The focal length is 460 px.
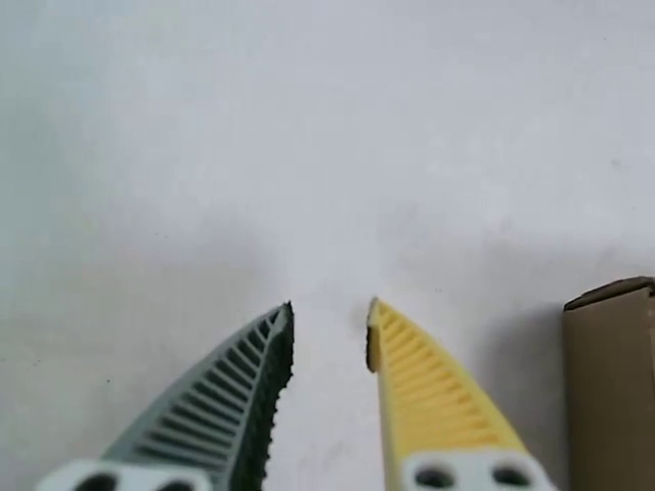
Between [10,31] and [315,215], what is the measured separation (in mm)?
170

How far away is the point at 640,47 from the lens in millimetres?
240

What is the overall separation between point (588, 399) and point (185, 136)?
0.643 feet

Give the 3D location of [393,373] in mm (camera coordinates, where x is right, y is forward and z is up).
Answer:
(15, 108, -30)

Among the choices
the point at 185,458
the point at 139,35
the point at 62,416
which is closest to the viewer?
the point at 185,458

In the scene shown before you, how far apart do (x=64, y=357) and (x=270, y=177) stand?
10.9 cm

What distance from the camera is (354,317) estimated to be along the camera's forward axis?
0.19 m

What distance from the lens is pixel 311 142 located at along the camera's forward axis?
0.697 ft

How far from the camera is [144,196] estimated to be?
199mm

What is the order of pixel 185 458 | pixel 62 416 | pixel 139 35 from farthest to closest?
pixel 139 35 > pixel 62 416 > pixel 185 458

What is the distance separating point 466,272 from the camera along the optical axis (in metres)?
0.20

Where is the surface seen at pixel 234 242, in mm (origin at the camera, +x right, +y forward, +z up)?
(-40, 196, 1)

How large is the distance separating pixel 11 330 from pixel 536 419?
209 mm

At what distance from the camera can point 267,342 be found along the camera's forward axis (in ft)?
0.37

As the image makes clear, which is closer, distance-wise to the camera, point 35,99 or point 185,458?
point 185,458

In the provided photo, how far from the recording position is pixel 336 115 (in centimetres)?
21.7

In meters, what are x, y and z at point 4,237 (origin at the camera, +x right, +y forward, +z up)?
(-0.133, 0.190, 0.003)

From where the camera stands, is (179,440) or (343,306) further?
(343,306)

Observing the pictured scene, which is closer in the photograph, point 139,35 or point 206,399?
point 206,399

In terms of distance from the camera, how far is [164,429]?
0.281ft

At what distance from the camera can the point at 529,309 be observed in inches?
7.74

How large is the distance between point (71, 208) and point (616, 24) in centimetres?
28.5

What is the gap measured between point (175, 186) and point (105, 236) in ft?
0.12
